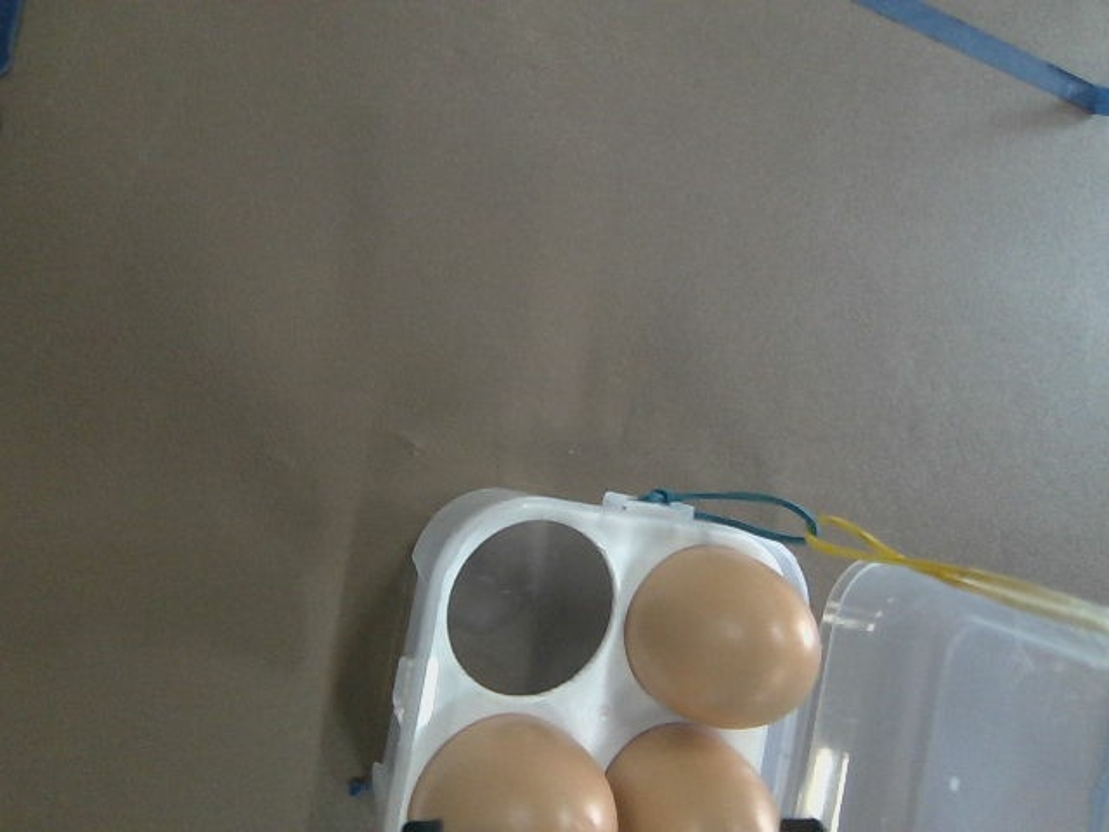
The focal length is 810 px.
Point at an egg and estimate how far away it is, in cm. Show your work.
Location: (721, 640)
Endpoints: (643, 582), (803, 699)
Size in the image = sqrt((803 - 643)**2 + (699 - 582)**2) = 198 px
Physical size ~ 4.6 cm
Distance from the camera = focal length * physical size / size in the image = 810 * 4.6 / 198 = 18.8 cm
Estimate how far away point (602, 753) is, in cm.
20.2
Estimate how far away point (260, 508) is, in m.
0.200
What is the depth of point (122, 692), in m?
0.190
